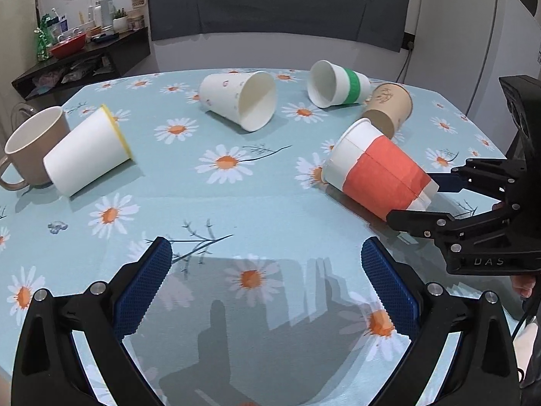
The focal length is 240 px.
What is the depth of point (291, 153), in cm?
26.4
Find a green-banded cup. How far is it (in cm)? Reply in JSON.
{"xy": [339, 84], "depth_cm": 31.2}
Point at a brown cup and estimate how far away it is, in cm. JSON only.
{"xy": [389, 107], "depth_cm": 26.3}
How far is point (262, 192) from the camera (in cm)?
21.8
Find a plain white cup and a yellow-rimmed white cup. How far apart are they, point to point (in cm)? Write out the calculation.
Plain white cup: at (241, 100), depth ≈ 27.3 cm
Yellow-rimmed white cup: at (88, 157), depth ≈ 18.3 cm
Gap across the image ≈ 16.1 cm
Depth gap = 27.3 − 18.3 = 9.0 cm
Straight-line distance = √(gap across the image² + depth gap²) = √(16.1² + 9.0²) = 18.4 cm
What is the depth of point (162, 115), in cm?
31.9
